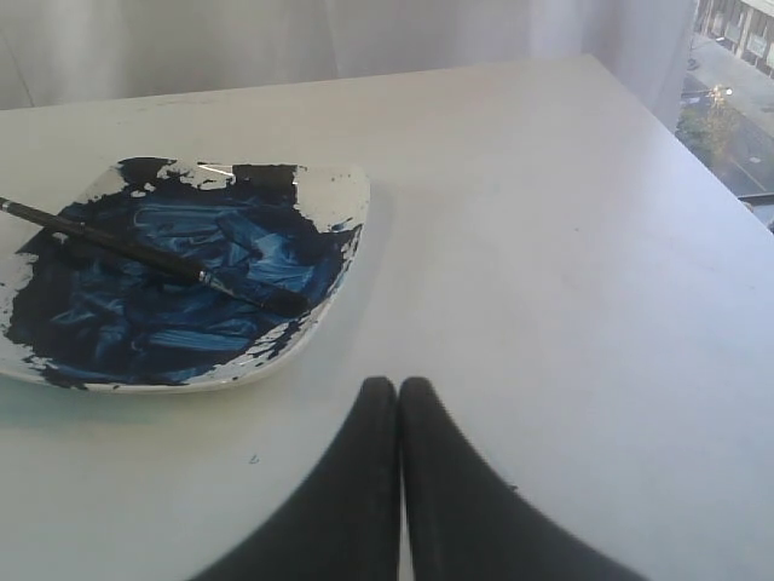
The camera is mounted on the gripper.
Moving the brush @ (x=145, y=254) which way, right or left, would make it less off-centre in the picture?
Options: right | left
Answer:
right
Which sideways error, left or right from the camera's view, does the brush @ (x=145, y=254) have when the gripper is the reference?
Options: right | left
Answer:
left
